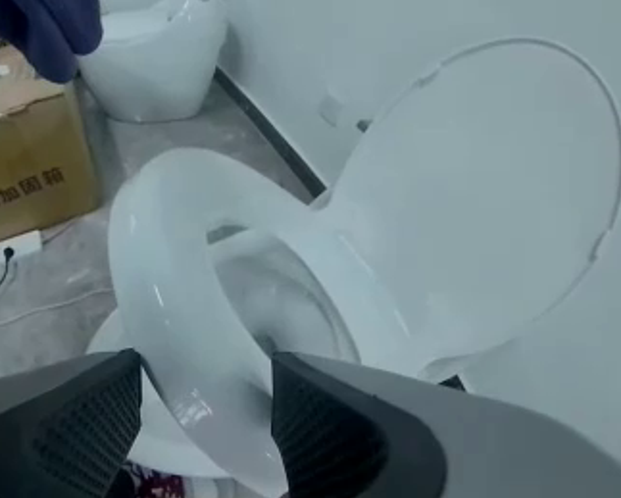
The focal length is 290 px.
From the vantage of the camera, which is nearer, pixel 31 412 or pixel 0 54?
pixel 31 412

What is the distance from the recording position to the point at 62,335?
562mm

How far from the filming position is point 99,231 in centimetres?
74.2

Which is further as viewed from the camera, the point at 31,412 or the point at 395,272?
the point at 395,272

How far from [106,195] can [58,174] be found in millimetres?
270

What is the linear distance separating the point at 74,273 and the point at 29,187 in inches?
11.25

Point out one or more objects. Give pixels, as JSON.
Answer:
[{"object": "toilet seat", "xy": [162, 264]}]

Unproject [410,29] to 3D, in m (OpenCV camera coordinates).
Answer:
(0.274, -0.499, 0.605)

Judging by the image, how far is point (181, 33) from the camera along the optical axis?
80.8 centimetres

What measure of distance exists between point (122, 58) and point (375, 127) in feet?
3.166

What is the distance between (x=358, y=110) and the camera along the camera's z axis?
0.829 meters

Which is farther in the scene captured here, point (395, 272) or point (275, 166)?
point (275, 166)

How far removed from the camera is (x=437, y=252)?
0.426m

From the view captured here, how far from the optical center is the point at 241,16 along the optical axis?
1.033 m

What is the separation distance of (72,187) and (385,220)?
81.9 centimetres

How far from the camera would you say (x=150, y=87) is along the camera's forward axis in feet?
3.017

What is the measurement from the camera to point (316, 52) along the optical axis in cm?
84.9

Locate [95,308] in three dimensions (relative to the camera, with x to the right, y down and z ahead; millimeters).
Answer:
(-557, 181, 632)
